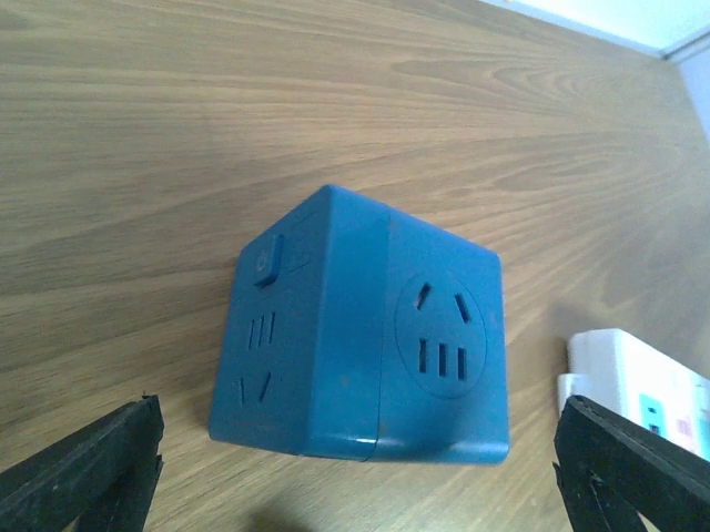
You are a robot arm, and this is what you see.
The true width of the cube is 5.2 centimetres.
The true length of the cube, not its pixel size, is 7.8 centimetres.
